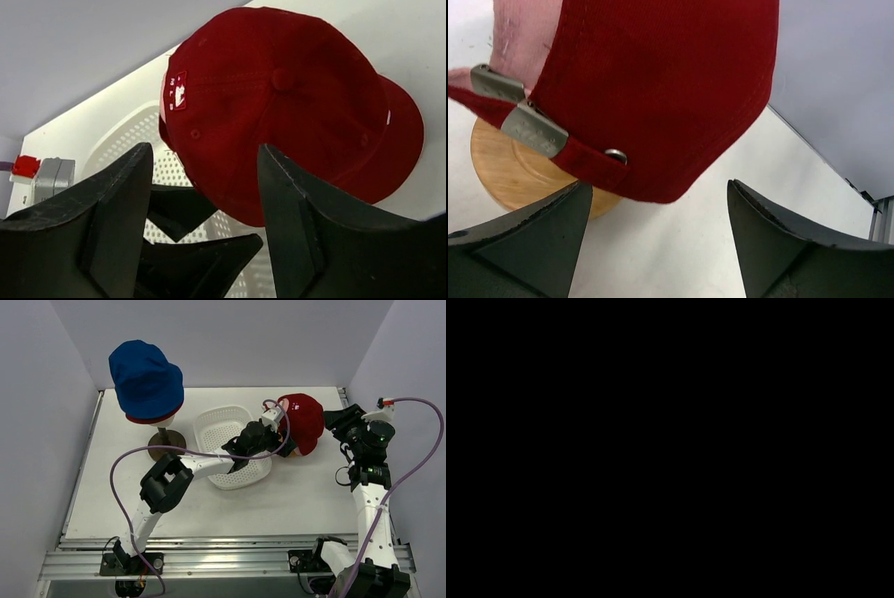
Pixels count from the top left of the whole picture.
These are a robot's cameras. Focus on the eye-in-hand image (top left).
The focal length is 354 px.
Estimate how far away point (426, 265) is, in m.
0.04
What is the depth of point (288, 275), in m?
0.09
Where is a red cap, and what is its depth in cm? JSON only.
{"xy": [278, 109], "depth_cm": 23.7}
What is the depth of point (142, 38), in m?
0.71
